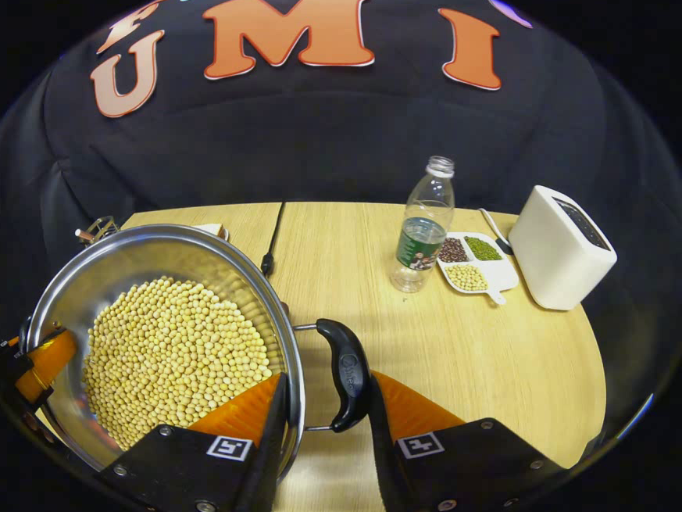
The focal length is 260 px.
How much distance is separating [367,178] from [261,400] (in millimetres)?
604

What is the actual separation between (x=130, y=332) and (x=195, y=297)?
8.2cm

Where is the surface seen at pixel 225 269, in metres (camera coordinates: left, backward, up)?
(0.094, -0.189, -0.012)

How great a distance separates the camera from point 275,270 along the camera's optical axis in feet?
1.359

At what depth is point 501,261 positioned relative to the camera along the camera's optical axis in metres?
0.418

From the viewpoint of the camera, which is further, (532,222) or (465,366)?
(532,222)

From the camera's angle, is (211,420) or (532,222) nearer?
(211,420)

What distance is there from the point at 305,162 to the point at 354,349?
0.549 meters

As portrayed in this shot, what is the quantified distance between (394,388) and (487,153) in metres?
0.675

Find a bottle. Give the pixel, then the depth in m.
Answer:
(423, 229), 0.304 m

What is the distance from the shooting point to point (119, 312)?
173 millimetres

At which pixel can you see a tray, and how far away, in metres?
(474, 262), 0.415 metres

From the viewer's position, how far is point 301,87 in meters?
0.417

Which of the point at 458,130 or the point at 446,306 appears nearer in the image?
the point at 446,306

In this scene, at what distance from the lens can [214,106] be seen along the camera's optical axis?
41.6 centimetres

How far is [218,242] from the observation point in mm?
181

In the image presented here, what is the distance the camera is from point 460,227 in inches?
20.98

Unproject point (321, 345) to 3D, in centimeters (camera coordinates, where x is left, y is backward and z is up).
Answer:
(2.4, -31.2, -13.4)

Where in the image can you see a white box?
[562,248]

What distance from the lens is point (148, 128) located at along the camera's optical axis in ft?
1.308
